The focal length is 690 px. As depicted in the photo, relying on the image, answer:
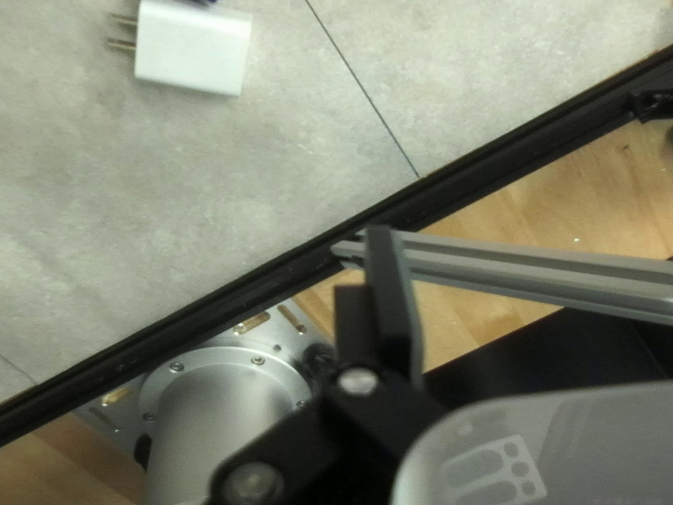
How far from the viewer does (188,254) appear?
425 millimetres

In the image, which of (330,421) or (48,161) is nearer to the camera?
(330,421)

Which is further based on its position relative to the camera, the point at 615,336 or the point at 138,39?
the point at 615,336

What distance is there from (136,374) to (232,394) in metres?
0.069

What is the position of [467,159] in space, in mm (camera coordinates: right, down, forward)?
(76, -54, 395)

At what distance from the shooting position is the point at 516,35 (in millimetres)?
356

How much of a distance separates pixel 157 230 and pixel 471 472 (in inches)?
14.26

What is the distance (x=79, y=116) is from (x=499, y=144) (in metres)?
0.232

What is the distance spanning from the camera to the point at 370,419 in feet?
0.326

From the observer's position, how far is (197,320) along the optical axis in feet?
1.451

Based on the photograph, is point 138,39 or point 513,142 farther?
point 513,142

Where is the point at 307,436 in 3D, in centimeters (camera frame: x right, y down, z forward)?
(-0.4, 2.8, 10.4)

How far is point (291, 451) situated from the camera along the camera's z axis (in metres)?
0.101

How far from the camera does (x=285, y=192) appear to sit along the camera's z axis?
40.4 cm

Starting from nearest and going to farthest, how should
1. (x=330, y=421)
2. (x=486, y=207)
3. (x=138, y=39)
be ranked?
(x=330, y=421)
(x=138, y=39)
(x=486, y=207)

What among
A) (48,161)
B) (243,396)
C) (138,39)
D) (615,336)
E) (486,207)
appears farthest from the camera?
(615,336)

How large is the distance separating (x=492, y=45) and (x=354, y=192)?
11.3 centimetres

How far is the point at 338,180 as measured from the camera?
40.1 cm

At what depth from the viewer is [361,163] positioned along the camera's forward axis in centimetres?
39.6

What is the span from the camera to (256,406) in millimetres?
454

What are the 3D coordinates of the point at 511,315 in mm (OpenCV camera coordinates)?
(122, 44, 475)

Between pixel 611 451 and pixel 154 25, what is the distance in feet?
0.969

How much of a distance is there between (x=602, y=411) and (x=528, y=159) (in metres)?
0.320
